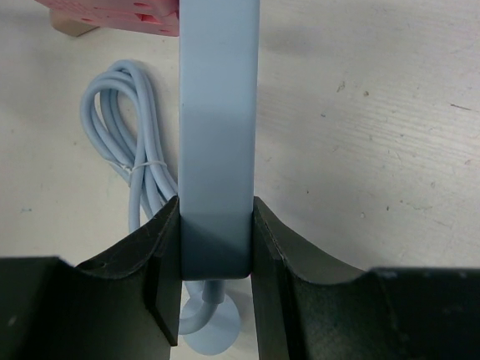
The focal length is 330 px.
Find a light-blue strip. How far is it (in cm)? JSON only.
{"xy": [220, 84], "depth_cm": 11.1}
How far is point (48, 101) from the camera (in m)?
0.30
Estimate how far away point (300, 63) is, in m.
0.21
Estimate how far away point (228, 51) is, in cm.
11.0
